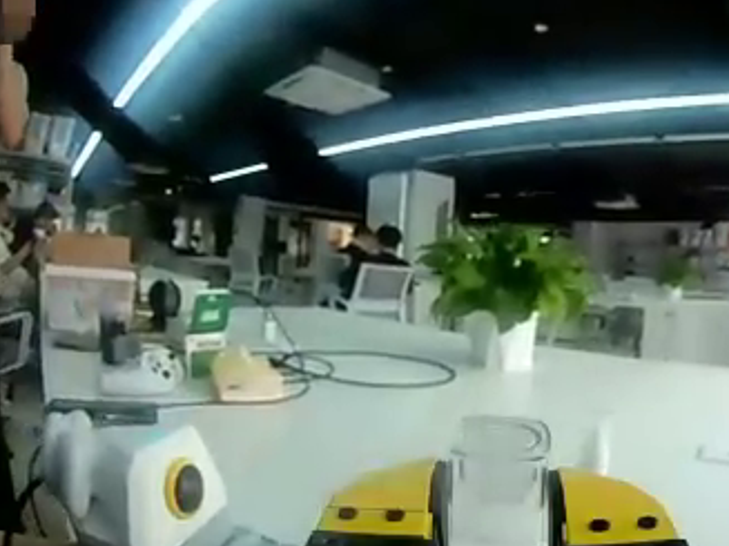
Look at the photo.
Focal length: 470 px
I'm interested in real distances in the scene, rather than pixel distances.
Input: Now find how far pixel (665, 237) is from pixel (250, 128). No need to be exact.
Output: 4.8 m
Input: Report the depth value at pixel (221, 21). No need to be exact.
Output: 3.2 m
Input: Which is the more faraway one, pixel (357, 108) or pixel (371, 61)?
Output: pixel (357, 108)
Input: Figure out whether pixel (634, 540) or pixel (460, 43) is nearer the camera.
Output: pixel (634, 540)
Input: How far back is pixel (250, 128) relative to pixel (665, 237), as seen by the camera? No need to be exact.
Output: 0.8 m
